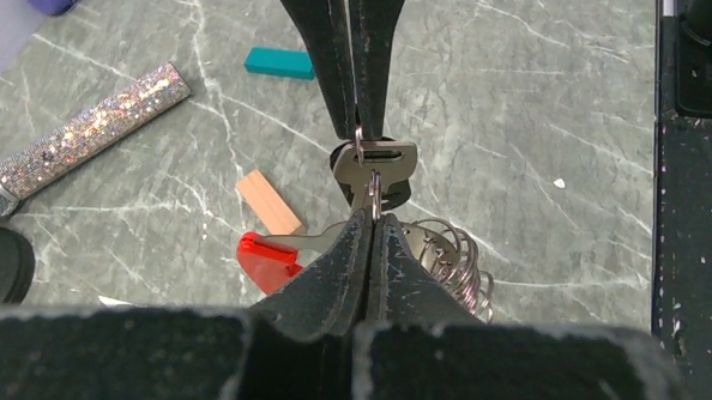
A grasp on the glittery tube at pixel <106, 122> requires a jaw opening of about 1.5 inches.
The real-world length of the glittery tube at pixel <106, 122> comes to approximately 7.3 inches.
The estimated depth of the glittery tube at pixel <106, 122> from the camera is 19.4 inches.
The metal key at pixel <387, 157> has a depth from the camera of 5.8 inches.
